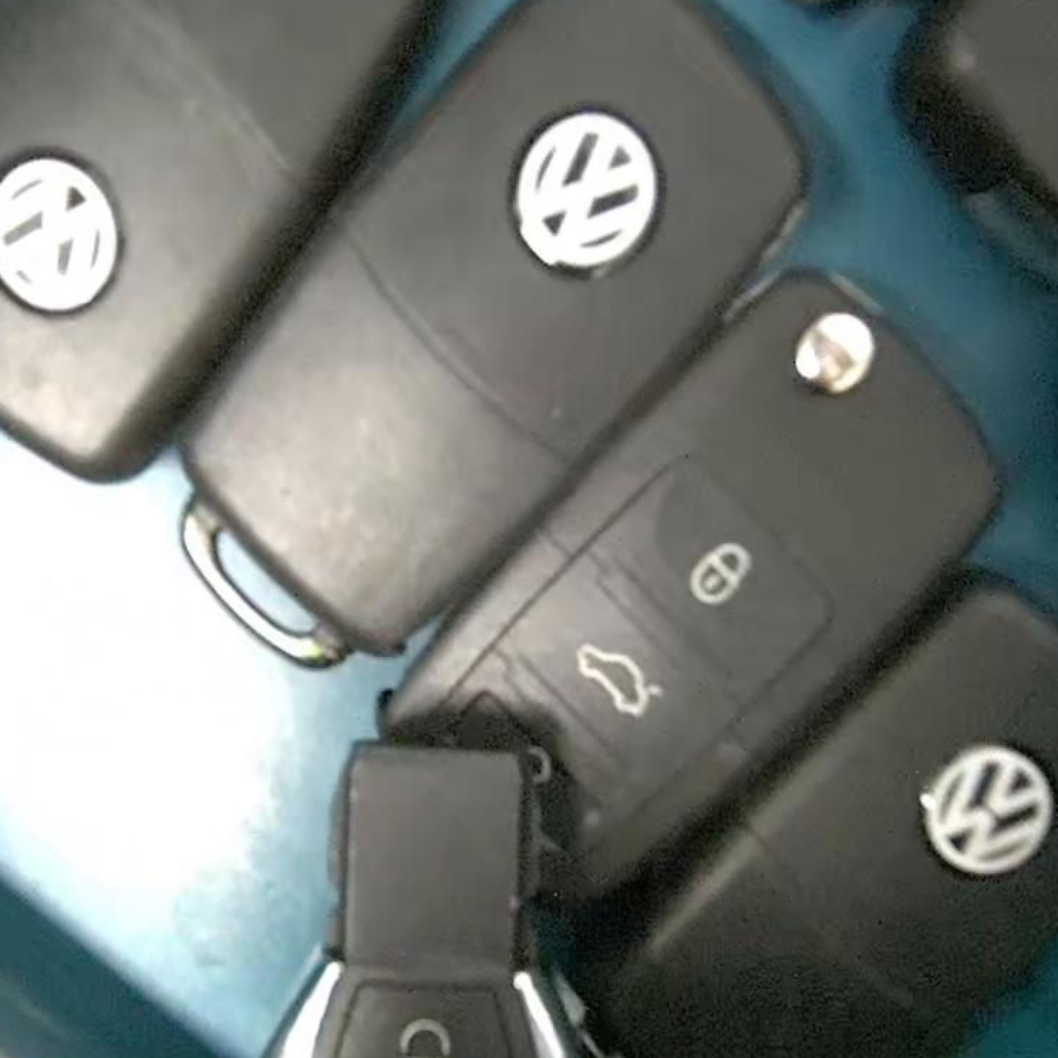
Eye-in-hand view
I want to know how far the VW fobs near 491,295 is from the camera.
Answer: Approximately 8.7 cm.
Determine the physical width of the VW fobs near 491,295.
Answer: Roughly 3.1 cm.
